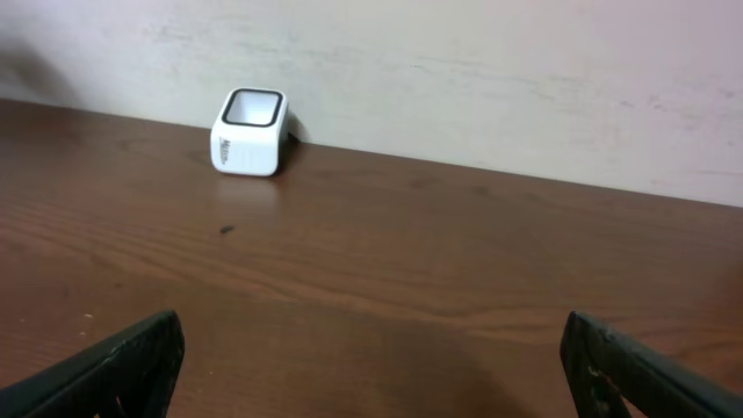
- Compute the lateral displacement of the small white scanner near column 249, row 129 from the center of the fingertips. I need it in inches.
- That's 6.1 inches to the left.
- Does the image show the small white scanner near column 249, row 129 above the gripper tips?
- Yes.
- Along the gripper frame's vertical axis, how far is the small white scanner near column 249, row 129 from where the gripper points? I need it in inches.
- Move the gripper 1.5 inches down.
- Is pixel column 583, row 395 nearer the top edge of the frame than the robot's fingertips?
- No.
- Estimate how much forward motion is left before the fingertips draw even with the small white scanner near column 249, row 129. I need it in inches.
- Around 16.1 inches to go.
